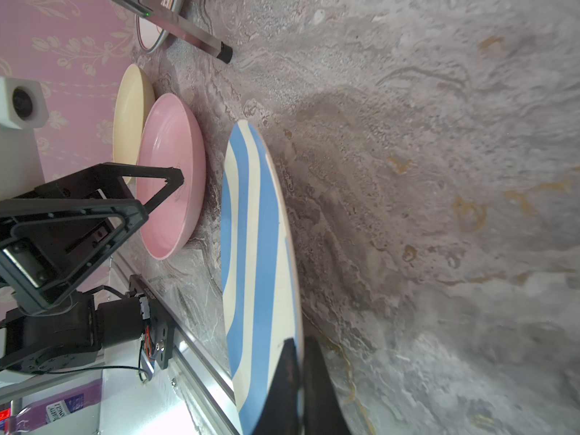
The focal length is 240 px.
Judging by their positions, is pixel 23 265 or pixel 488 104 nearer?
pixel 488 104

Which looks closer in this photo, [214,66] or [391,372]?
[391,372]

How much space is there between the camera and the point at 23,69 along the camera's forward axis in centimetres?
48.5

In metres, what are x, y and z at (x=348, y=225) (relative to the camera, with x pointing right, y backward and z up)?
(0.039, -0.160, -0.005)

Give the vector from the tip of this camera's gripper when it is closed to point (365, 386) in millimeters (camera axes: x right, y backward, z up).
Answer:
(44, -56, -49)

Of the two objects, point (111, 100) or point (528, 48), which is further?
point (111, 100)

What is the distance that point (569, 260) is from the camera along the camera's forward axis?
9.2 centimetres

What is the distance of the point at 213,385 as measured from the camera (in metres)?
0.279

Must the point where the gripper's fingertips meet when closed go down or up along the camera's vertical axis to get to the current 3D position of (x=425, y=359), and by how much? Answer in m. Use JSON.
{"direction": "down", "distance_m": 0.021}

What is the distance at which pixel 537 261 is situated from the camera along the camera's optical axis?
0.325 ft

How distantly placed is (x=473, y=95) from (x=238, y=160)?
14.3 cm

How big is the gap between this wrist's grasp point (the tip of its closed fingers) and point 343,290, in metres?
0.074

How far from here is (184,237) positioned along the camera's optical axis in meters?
0.289

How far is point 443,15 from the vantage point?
12.3 cm

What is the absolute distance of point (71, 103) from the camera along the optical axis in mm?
536

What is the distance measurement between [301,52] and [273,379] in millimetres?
206

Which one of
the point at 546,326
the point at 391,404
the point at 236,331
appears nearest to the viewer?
the point at 546,326

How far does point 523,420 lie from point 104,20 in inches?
33.09

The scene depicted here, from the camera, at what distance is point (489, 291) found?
11.0cm

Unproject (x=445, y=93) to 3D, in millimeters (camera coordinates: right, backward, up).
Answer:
(81, -123, 60)

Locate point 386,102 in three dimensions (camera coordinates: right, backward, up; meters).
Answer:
(0.058, -0.144, 0.065)

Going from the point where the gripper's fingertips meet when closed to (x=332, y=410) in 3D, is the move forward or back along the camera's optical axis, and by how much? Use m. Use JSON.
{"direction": "back", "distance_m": 0.032}

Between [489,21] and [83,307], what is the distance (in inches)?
19.35

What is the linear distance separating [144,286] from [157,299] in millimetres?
59

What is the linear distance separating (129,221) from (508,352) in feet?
0.734

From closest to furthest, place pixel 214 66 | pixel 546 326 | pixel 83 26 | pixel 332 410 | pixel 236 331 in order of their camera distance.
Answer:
pixel 332 410 → pixel 546 326 → pixel 236 331 → pixel 214 66 → pixel 83 26

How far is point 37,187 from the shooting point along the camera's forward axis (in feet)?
0.664
